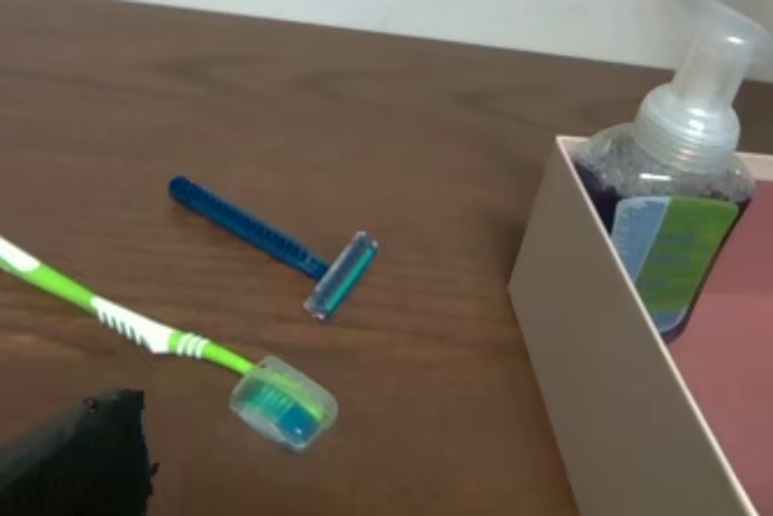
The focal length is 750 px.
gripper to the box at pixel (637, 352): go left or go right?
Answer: right
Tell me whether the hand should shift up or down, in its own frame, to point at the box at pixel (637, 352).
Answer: down
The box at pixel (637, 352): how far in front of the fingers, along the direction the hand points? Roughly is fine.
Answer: approximately 5 inches
